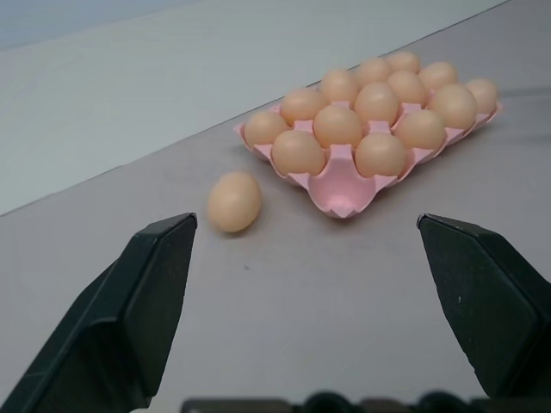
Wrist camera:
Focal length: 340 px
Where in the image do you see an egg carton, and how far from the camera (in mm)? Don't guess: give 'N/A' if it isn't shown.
(x=342, y=188), 256 mm
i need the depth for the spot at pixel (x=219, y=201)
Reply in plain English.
Around 237 mm.
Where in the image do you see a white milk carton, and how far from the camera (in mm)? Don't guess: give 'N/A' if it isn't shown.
N/A
